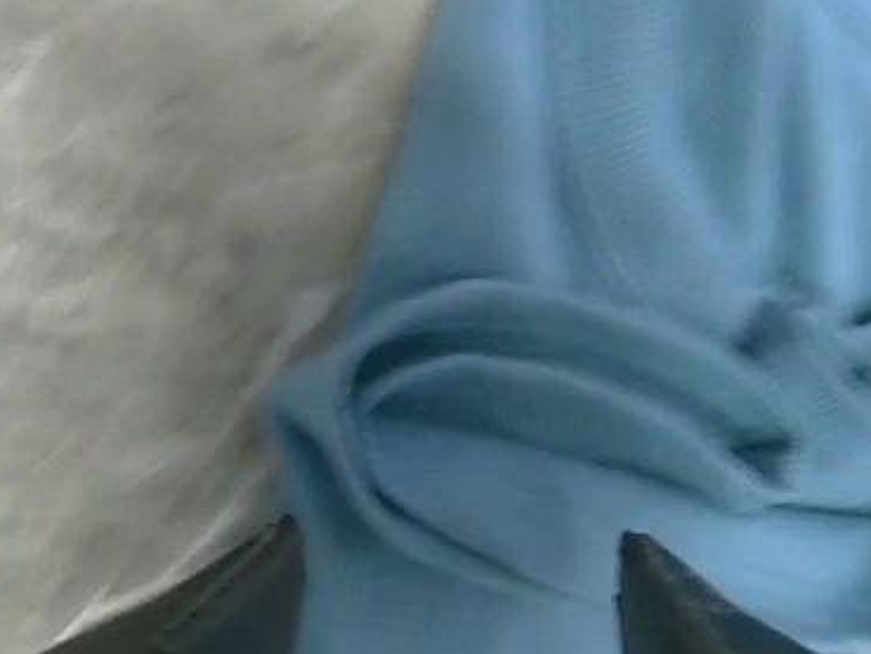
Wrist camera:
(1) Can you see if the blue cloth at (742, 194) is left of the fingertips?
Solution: No
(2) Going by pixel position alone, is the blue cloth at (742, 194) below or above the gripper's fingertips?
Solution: Above.
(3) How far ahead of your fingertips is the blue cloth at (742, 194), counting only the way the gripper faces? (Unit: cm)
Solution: Approx. 8.0 centimetres.
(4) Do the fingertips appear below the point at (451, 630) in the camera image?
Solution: No.
